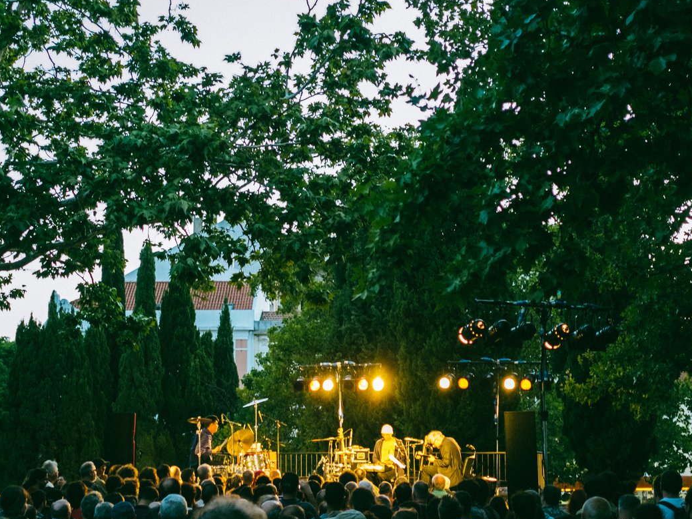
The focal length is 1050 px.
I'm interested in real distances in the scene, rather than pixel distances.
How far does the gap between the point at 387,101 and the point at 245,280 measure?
349cm

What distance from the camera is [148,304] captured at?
160 ft

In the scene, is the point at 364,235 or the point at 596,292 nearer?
the point at 364,235

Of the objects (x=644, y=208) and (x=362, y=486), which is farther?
(x=644, y=208)

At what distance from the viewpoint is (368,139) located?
15.8 meters

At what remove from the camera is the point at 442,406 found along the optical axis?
1345 inches

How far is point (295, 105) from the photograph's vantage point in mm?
15504

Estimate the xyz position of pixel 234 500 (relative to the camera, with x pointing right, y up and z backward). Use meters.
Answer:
(-0.39, -0.84, -3.69)

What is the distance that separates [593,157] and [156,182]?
7413 mm

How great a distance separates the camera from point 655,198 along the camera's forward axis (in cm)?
1223

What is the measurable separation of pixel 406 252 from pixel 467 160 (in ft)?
4.13

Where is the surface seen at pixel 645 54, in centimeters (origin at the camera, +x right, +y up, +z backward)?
(216, 148, -766)

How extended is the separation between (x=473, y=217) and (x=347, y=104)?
23.3 feet

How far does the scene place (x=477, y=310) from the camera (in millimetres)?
21962

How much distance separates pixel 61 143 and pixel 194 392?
32.1 metres

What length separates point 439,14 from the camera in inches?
605

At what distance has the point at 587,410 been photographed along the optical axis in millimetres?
31730

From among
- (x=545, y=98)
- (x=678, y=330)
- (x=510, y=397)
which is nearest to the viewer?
(x=545, y=98)

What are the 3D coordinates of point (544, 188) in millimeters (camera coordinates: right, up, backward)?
(1529, 546, -8155)

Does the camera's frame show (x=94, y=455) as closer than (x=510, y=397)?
No

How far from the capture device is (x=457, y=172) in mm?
8766

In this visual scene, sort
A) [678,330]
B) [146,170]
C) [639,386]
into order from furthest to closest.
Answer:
1. [639,386]
2. [678,330]
3. [146,170]

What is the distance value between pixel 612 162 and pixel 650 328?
50.0 ft
